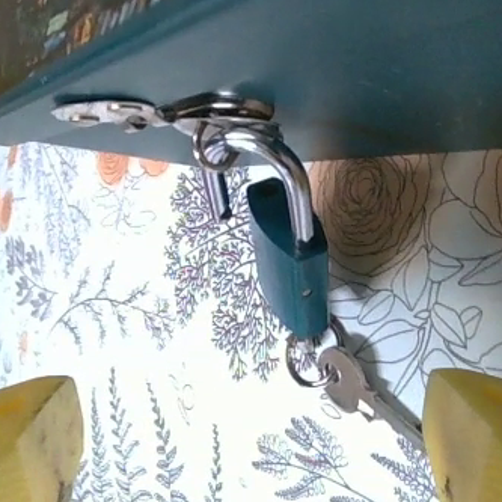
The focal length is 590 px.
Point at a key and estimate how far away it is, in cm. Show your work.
Position in the image: (348, 391)
Opposite edges: (319, 356), (407, 439)
Span in the image = sqrt((407 - 319)**2 + (439 - 356)**2) = 121 px
True span ~ 2.4 cm
Distance from the camera = focal length * true span / span in the image = 590 * 2.4 / 121 = 11.7 cm
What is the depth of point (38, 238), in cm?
32.0
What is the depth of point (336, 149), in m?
0.121
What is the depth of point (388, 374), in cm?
11.8
